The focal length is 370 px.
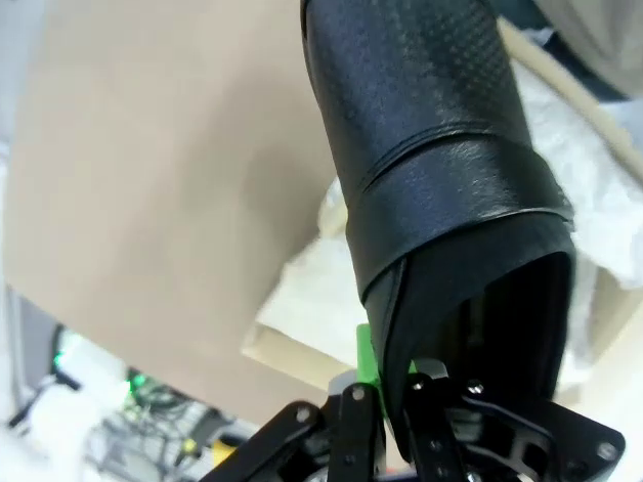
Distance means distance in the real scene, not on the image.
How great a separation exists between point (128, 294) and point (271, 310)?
0.202 metres

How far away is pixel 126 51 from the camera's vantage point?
13.08 inches

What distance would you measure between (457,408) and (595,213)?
275 mm

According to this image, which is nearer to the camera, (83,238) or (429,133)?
(429,133)

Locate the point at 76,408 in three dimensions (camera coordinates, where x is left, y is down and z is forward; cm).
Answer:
(42.9, 29.0, 50.1)

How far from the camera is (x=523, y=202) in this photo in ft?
0.281

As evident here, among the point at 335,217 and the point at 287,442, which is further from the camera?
the point at 335,217

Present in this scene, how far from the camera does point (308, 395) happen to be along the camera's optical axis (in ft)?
1.626

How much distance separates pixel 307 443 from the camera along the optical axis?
0.095 meters

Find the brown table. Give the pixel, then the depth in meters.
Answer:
[147,201], 0.399 meters

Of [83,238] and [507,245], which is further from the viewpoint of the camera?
[83,238]

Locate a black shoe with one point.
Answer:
[433, 172]

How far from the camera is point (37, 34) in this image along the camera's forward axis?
317mm

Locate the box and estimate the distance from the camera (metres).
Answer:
(290, 350), 0.444 metres

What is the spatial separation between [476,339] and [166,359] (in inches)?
18.83

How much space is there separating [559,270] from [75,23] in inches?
19.80

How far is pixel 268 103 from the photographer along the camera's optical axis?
351 mm

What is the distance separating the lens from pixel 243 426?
0.729 m

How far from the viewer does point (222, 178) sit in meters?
0.384

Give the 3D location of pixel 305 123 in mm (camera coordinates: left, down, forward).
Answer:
(16, -117, 357)
